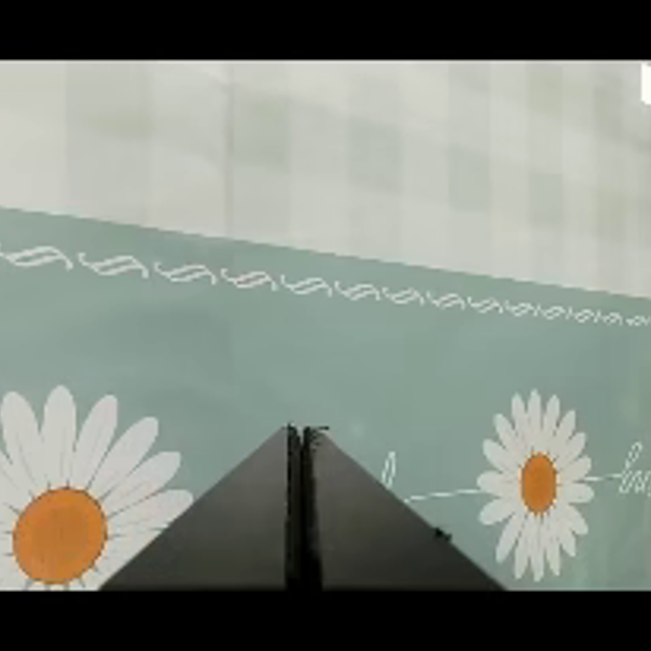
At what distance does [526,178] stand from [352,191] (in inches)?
6.02

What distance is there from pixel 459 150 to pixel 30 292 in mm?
276

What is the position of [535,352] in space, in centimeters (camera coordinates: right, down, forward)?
(13.6, 1.7, 49.5)

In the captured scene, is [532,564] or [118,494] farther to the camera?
[532,564]

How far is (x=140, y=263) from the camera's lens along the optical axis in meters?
0.332

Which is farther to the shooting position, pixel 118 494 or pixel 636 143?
pixel 636 143

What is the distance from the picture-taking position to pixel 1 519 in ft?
0.941

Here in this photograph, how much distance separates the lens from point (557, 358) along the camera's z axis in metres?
0.508

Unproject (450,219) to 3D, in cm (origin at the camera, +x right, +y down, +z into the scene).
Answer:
(7.5, -6.3, 45.6)

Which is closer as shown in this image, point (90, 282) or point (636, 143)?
point (90, 282)

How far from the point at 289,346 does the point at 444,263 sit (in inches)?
4.86

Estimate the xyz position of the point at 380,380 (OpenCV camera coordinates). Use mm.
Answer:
(30, 30, 411)

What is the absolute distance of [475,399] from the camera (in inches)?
17.93

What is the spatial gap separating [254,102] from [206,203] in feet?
0.200

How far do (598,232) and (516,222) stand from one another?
0.093 meters

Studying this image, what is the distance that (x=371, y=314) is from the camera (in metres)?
0.411

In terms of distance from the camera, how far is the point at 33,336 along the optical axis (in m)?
0.300

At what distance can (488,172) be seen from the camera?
48.1 centimetres

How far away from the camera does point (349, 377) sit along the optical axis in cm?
39.8

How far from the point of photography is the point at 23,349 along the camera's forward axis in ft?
0.977
